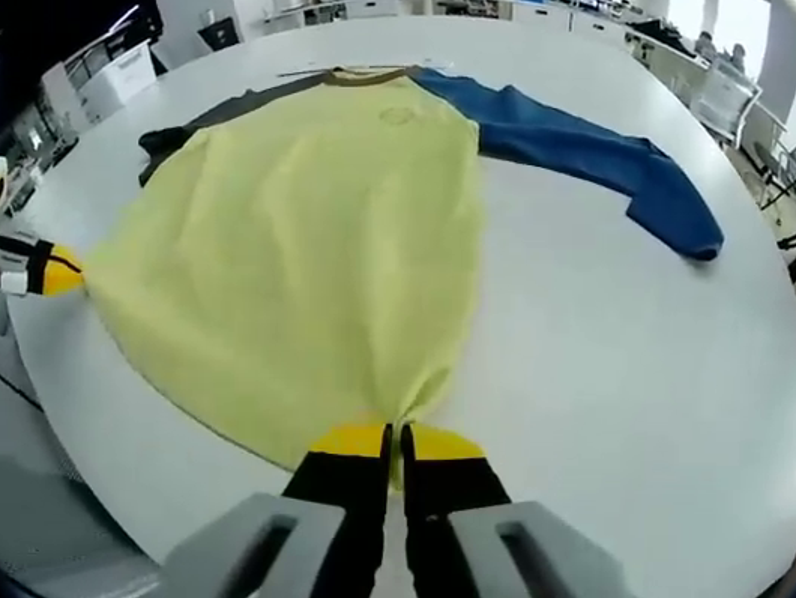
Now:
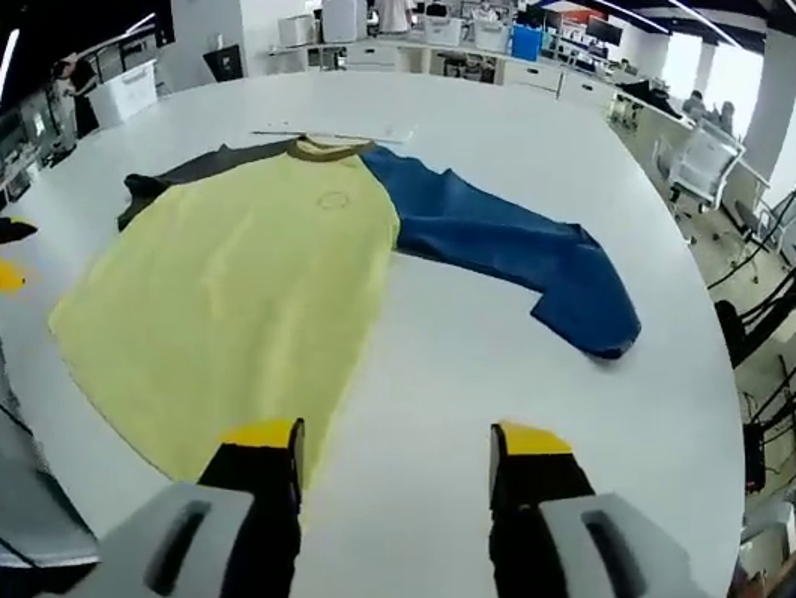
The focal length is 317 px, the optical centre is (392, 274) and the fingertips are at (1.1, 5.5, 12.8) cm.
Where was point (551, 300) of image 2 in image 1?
[641, 202]
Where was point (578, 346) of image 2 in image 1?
[675, 247]
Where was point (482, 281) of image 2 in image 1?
[574, 184]
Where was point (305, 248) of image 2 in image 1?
[378, 162]
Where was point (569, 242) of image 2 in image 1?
[643, 152]
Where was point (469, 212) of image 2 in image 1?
[541, 122]
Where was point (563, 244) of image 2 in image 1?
[638, 153]
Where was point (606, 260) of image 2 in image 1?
[679, 170]
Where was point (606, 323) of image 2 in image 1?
[694, 226]
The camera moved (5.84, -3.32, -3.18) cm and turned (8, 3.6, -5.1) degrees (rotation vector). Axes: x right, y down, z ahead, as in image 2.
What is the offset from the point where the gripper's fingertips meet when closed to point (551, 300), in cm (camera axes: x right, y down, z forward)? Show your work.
Same point in image 1: (641, 202)
Lens distortion: too large to triangulate
Depth by eye ≈ 23.7 cm
Right of the camera ≈ 13.1 cm
Down from the camera ≈ 2.1 cm
From the fingertips = (right, down, depth) - fingertips = (13.1, 2.1, 23.7) - (1.1, 5.5, 12.8) = (12.0, -3.4, 10.9) cm
Between the fingers? no
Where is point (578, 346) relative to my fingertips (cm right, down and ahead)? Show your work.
Same point in image 1: (675, 247)
Lens distortion: too large to triangulate
Depth by eye ≈ 20.7 cm
Right of the camera ≈ 14.2 cm
Down from the camera ≈ 5.4 cm
From the fingertips = (right, down, depth) - fingertips = (14.2, 5.4, 20.7) - (1.1, 5.5, 12.8) = (13.1, -0.1, 7.9) cm
Between the fingers? no
